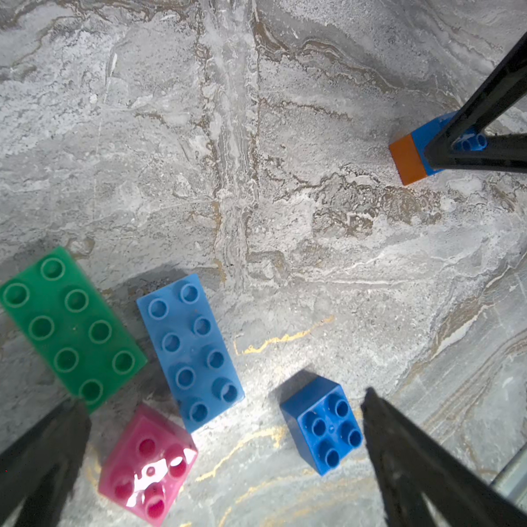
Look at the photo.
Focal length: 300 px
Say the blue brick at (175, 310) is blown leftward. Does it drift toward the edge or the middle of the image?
The edge
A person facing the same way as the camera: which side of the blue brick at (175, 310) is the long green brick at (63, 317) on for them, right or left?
Left
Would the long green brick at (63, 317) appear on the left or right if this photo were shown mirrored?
Right
